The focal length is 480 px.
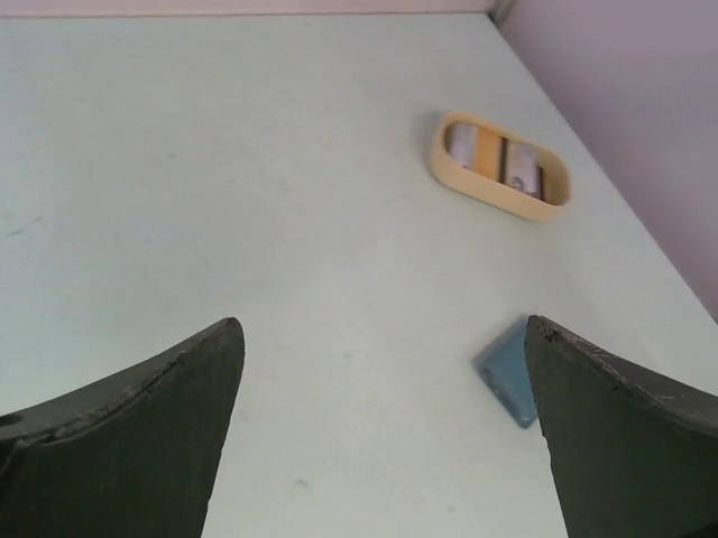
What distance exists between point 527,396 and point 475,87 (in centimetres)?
47.2

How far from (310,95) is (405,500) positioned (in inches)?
18.18

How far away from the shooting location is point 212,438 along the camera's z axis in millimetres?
125

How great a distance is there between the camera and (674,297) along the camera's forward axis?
0.639 metres

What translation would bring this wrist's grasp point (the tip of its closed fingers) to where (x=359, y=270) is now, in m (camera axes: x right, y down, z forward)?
(-0.006, -0.017, 0.349)

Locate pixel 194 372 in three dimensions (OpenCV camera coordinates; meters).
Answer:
(-0.038, 0.024, 0.113)

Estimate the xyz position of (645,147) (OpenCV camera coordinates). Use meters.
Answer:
(0.449, -0.191, 0.724)

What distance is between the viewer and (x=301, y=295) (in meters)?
0.464

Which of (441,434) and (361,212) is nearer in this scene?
(441,434)

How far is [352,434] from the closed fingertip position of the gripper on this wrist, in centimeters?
29.6

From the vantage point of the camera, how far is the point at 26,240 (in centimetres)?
41.0

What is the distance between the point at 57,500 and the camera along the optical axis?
0.068 meters

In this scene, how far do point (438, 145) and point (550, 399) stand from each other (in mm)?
484

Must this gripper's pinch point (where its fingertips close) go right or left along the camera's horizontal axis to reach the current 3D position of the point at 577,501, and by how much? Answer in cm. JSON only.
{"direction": "right", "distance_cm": 4.2}

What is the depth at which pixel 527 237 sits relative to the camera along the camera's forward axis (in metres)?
0.601

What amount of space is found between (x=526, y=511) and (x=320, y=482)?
197 mm

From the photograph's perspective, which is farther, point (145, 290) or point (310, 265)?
point (310, 265)

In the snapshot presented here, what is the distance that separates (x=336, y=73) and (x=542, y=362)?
57.9 cm

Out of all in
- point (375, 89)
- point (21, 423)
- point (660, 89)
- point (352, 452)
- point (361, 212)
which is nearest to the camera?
point (21, 423)

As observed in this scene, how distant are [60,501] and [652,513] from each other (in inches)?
3.52

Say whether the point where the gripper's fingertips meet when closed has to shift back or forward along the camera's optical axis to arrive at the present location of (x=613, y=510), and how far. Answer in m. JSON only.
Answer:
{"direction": "back", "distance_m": 0.060}

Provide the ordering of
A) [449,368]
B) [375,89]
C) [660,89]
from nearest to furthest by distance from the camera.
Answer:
[449,368] → [375,89] → [660,89]

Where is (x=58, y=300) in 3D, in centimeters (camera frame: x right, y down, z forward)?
(-23.8, 2.5, 39.6)

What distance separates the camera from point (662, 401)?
0.078 metres

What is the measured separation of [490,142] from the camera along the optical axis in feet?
2.001

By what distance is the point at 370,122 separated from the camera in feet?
1.990

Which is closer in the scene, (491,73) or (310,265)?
(310,265)
